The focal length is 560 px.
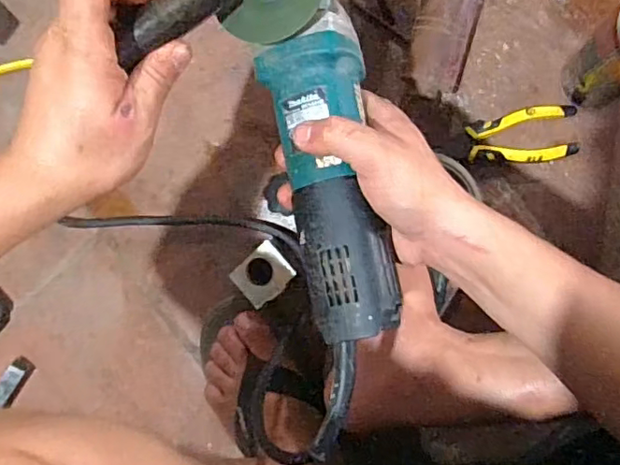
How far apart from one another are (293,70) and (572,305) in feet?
0.794

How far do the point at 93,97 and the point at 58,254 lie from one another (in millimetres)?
432

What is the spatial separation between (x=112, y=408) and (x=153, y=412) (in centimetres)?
5.1

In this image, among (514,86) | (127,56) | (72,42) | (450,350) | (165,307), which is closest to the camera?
(72,42)

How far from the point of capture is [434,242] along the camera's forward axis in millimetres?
370

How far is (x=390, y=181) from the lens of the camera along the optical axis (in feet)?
1.158

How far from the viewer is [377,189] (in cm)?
35.8

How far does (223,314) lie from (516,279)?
376mm

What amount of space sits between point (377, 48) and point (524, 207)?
9.49 inches

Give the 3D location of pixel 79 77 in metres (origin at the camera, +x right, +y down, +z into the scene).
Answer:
(-0.129, -0.089, 0.335)

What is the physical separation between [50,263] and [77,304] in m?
0.059

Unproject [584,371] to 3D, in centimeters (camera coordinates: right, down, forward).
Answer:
(18.0, 9.1, 35.1)

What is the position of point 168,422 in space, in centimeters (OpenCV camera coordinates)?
(-16.7, 22.7, 69.9)

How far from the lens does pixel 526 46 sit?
577mm

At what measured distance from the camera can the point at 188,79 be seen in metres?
0.661

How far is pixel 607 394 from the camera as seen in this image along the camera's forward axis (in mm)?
348

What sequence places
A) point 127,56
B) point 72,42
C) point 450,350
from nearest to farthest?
point 72,42, point 127,56, point 450,350

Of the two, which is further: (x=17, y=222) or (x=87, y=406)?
(x=87, y=406)

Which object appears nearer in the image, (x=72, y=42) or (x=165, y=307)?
(x=72, y=42)

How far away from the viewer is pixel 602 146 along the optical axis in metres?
0.565

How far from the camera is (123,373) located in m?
0.712

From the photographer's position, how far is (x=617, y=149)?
0.564 meters
